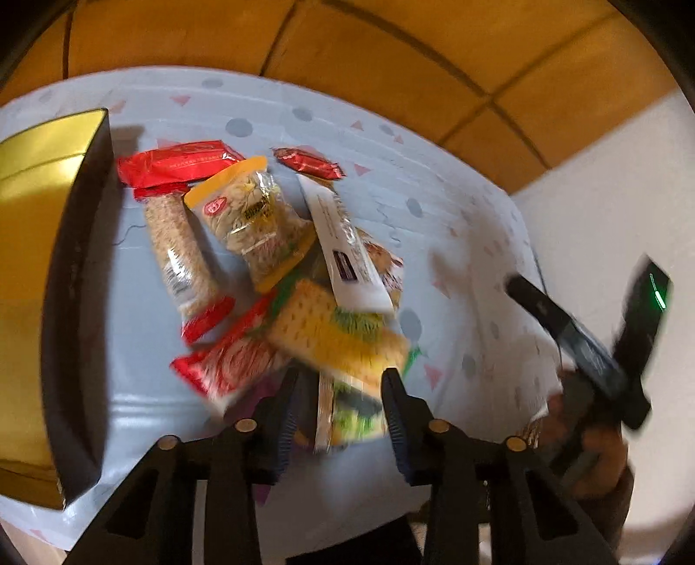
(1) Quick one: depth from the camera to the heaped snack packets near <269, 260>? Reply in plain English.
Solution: Around 182 mm.
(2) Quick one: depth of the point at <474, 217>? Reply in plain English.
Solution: Around 435 mm.
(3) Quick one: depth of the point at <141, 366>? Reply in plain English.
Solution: Around 130 mm.
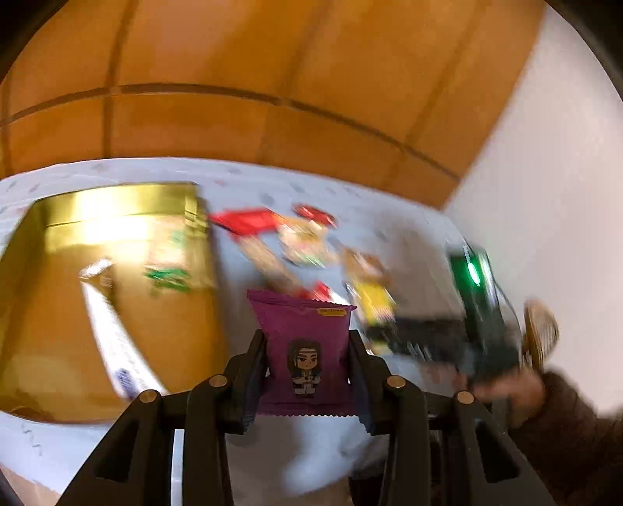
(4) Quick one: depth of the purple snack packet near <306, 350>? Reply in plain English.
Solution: Around 96 mm.
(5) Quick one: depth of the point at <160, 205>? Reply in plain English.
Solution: Around 272 mm.
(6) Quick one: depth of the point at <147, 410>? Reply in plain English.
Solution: Around 53 mm.
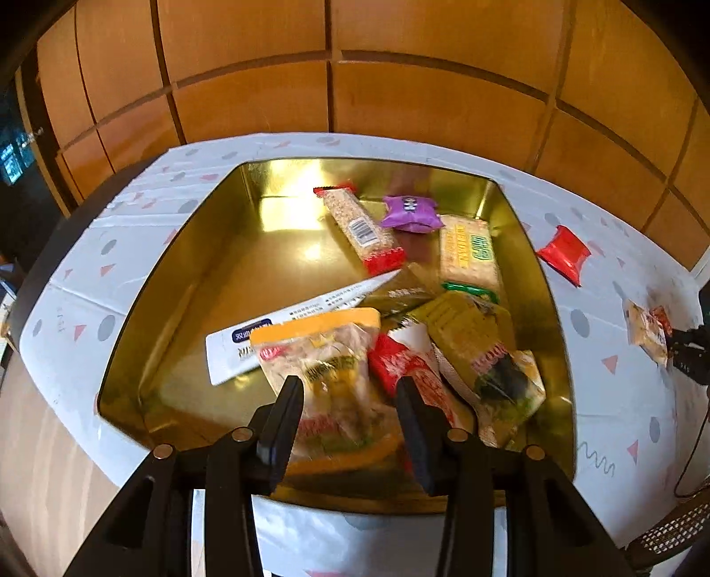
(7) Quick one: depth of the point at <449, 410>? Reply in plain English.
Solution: Around 144 mm.
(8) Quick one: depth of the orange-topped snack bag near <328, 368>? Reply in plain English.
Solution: Around 139 mm.
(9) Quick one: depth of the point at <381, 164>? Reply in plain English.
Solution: Around 244 mm.
